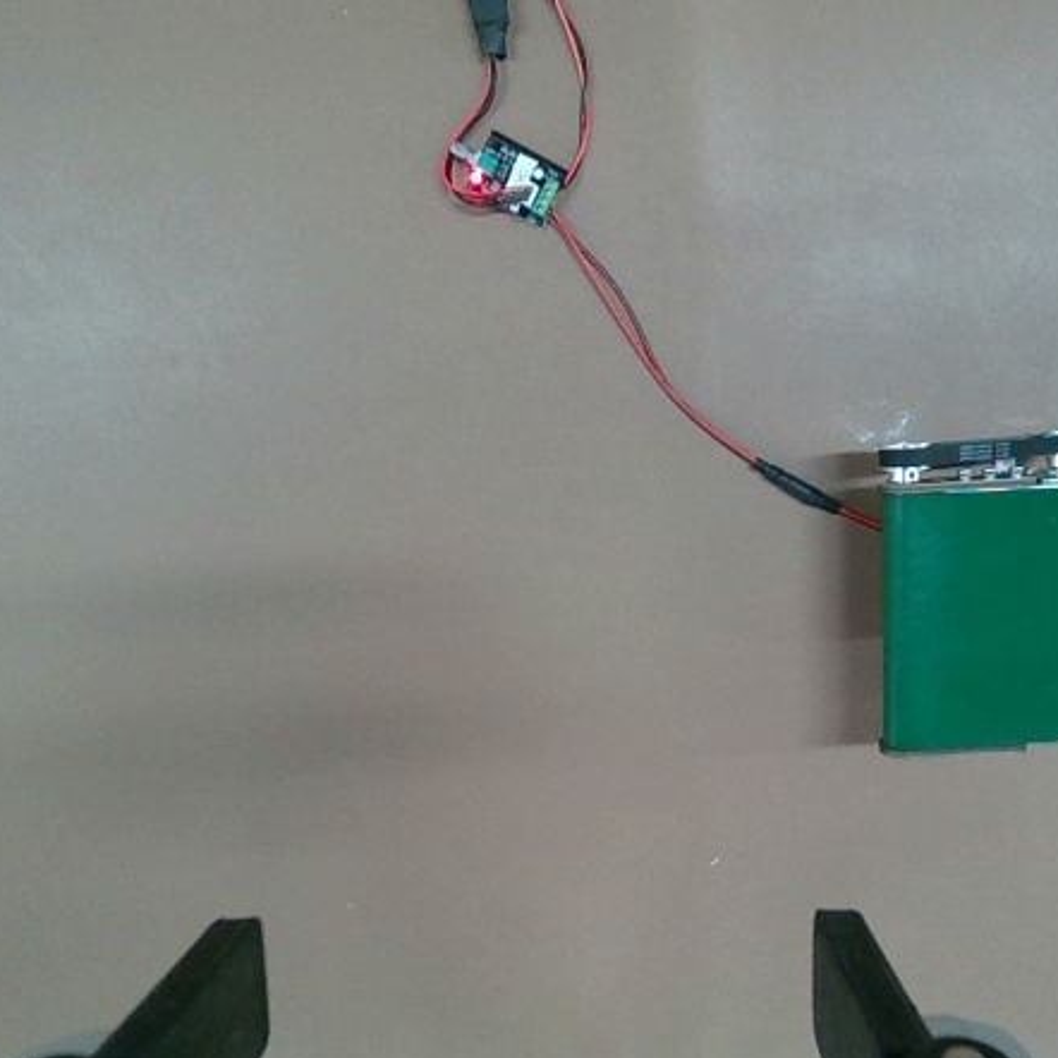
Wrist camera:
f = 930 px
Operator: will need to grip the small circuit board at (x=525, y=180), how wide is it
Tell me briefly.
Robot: Roughly 0.033 meters.
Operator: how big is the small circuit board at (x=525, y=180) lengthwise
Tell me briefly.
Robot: Best guess, 0.050 meters.
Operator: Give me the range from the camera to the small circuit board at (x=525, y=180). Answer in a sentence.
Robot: The depth is 0.527 meters.
